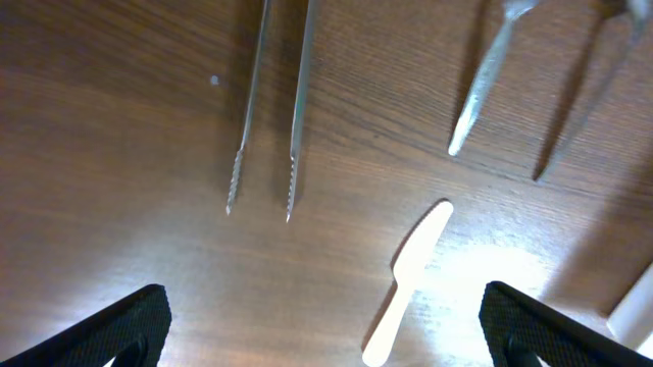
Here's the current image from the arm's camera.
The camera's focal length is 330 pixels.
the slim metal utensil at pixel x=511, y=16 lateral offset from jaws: right: 11.2 cm
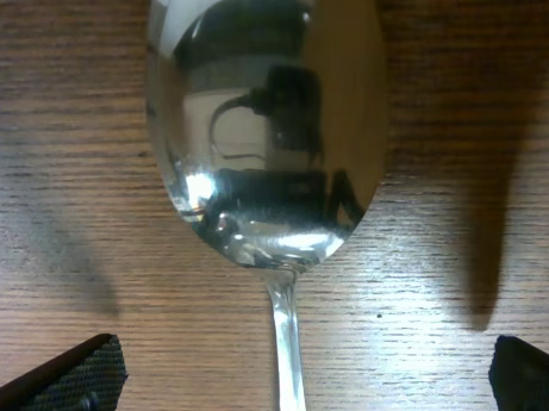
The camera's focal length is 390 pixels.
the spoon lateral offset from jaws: left: 0.6 cm
